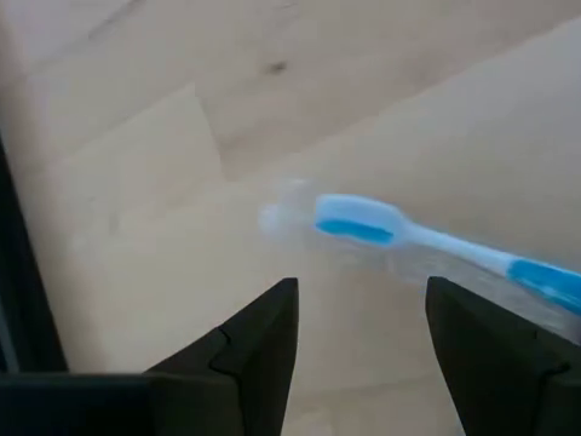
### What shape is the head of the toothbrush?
A rounded, elongated oval.

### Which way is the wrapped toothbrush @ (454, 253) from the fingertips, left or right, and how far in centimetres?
right: 3.3

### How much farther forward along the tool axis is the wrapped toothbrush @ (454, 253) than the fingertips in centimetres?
2.3

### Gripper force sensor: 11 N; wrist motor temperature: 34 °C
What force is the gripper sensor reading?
11 N.

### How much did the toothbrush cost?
Can't tell from the photo.

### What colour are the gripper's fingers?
Black.

